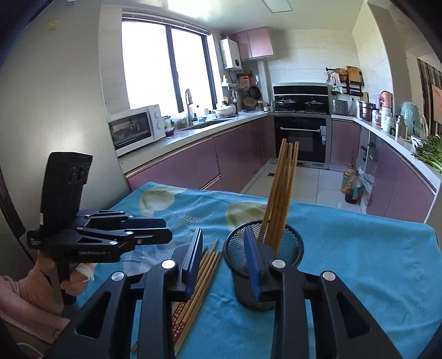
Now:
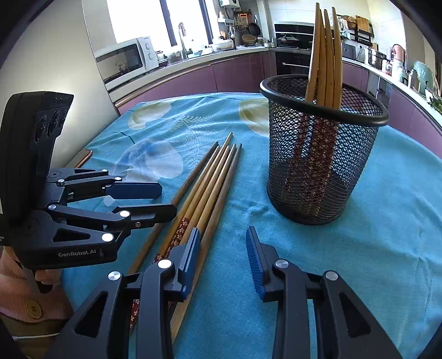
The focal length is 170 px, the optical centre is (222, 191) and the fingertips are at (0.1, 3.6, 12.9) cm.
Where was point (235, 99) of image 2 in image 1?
[225, 202]
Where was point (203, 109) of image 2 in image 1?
[199, 210]
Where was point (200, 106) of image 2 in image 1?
[197, 206]
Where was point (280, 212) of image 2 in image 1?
[239, 302]
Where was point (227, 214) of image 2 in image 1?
[208, 301]
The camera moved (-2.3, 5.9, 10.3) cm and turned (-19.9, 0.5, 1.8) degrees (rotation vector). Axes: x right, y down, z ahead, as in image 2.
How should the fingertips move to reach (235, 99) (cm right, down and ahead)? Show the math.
Match in image 1: (225, 202)
Lens distortion: too large to triangulate
Depth by eye ≈ 28.7 cm
Right of the camera ≈ 2.6 cm
Down from the camera ≈ -17.2 cm
From the fingertips = (right, down, depth) - fingertips = (2.6, -17.2, 28.7) - (0.1, 3.6, 12.9) = (2.5, -20.8, 15.8) cm
Between the fingers? no
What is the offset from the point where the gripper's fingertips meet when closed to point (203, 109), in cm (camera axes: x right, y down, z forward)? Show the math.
Match in image 1: (199, 210)
Lens distortion: too large to triangulate
Depth by eye ≈ 28.8 cm
Right of the camera ≈ -3.5 cm
Down from the camera ≈ -15.1 cm
From the fingertips = (right, down, depth) - fingertips = (-3.5, -15.1, 28.8) - (0.1, 3.6, 12.9) = (-3.6, -18.7, 15.9) cm
Between the fingers? no
